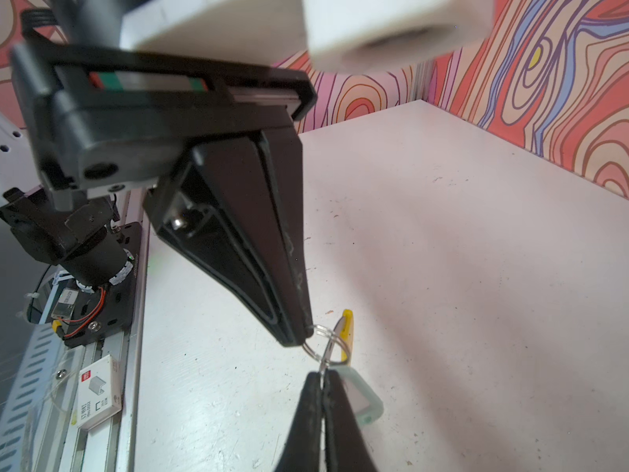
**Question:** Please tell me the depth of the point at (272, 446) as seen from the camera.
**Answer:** The point at (272, 446) lies at roughly 23.4 centimetres from the camera.

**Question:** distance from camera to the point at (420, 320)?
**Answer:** From where the picture was taken, the point at (420, 320) is about 29.9 centimetres away.

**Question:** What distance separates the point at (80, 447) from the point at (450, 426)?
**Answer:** A straight line from the point at (80, 447) to the point at (450, 426) would be 33.6 centimetres long.

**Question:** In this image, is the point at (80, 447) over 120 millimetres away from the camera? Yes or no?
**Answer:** Yes.

